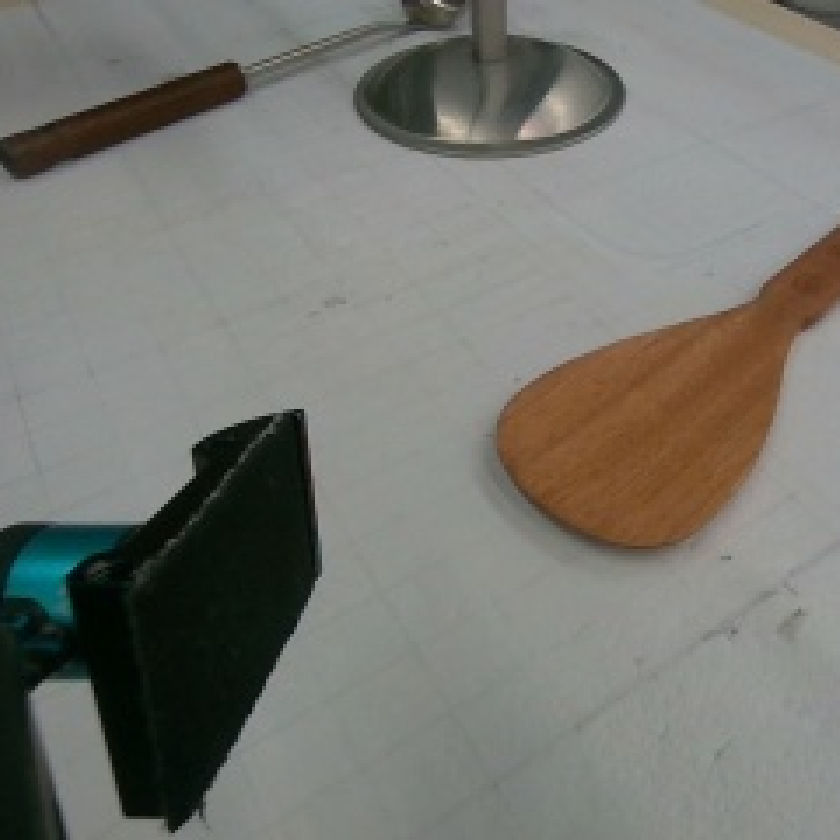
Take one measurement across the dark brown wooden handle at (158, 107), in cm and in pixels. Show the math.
Actual size ≈ 12.4 cm
Endpoints: (3, 162), (244, 77)
Size in the image = √((244 - 3)² + (162 - 77)²) = 256 px
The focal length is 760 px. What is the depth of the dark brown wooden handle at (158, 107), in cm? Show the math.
Distance = focal length × actual size / size in the image = 760 × 12.4 / 256 = 36.8 cm
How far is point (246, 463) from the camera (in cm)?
8.0
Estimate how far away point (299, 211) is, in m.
0.338
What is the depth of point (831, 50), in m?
0.472
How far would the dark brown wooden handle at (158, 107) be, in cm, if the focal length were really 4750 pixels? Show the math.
Distance = focal length × actual size / size in the image = 4750 × 12.4 / 256 = 230.1 cm
